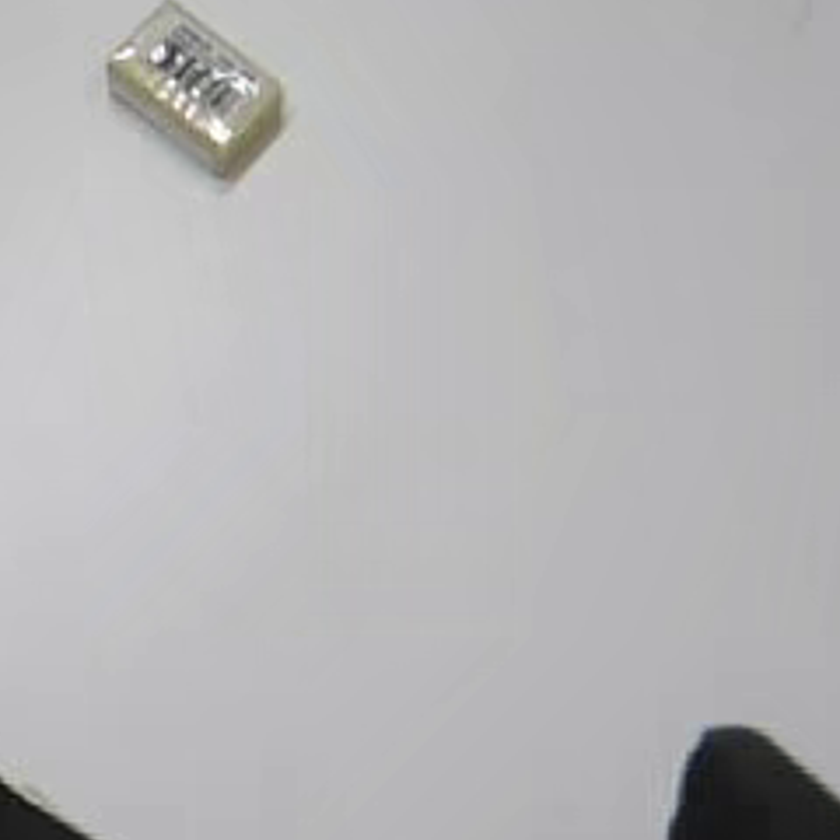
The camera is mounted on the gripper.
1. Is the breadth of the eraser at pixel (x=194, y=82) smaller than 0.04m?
yes
